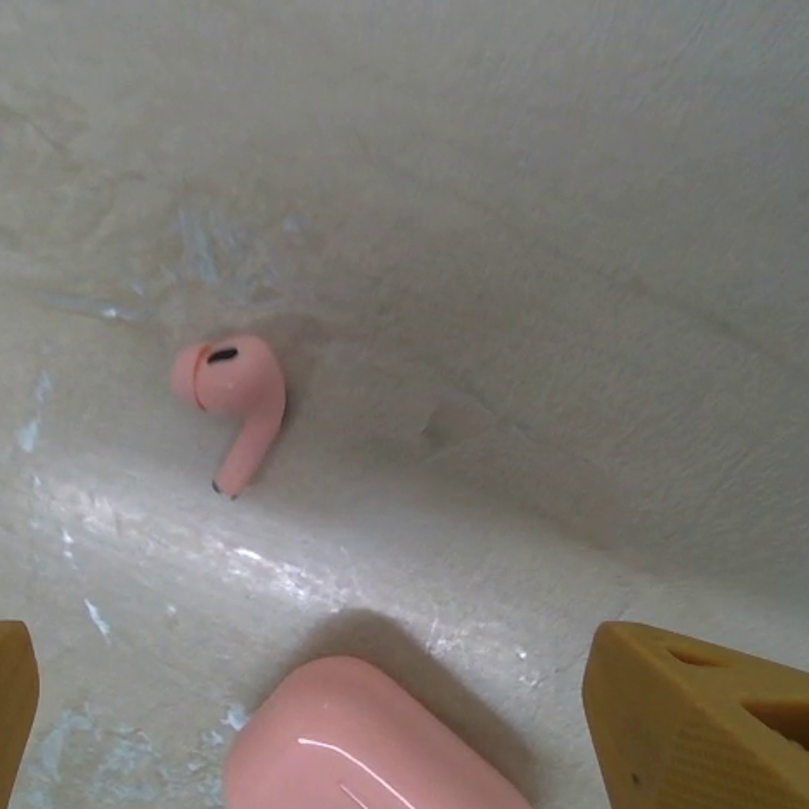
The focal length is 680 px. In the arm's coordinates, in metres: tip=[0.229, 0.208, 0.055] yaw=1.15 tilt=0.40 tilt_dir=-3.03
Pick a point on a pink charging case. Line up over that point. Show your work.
Pink charging case: pixel (340, 751)
Spot straight below the gripper: (358, 549)
Gap right in the image ≈ 0.000 m
Gap up in the image ≈ -0.034 m
Image right, in the arm's axes = (cos(yaw), sin(yaw)) = (cos(1.15), sin(1.15)) = (0.408, 0.913)
Image up, in the arm's axes = (-sin(yaw), cos(yaw)) = (-0.913, 0.408)
Move = gap right × image right + gap up × image up = 0.000 × (0.408, 0.913) + (-0.034) × (-0.913, 0.408) = (0.031, -0.014) m
Target = tip + move = (0.229, 0.208) + (0.031, -0.014) = (0.260, 0.194) m
Distance to move = √(0.031² + (-0.014)²) = 0.034 m
Lined up before the move (within 0.02 m)? 0.034 ≥ 0.02, so no
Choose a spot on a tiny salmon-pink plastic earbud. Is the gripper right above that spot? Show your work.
Tiny salmon-pink plastic earbud: pixel (230, 375)
Spot straight below the gripper: (358, 549)
Gap right in the image ≈ -0.021 m
Gap up in the image ≈ 0.037 m
Image right, in the arm's axes = (cos(yaw), sin(yaw)) = (cos(1.15), sin(1.15)) = (0.408, 0.913)
Image up, in the arm's axes = (-sin(yaw), cos(yaw)) = (-0.913, 0.408)
Move = gap right × image right + gap up × image up = -0.021 × (0.408, 0.913) + 0.037 × (-0.913, 0.408) = (-0.042, -0.004) m
Target = tip + move = (0.229, 0.208) + (-0.042, -0.004) = (0.187, 0.204) m
Distance to move = √((-0.042)² + (-0.004)²) = 0.042 m
Lined up (within 0.02 m)? 0.042 ≥ 0.02, so no
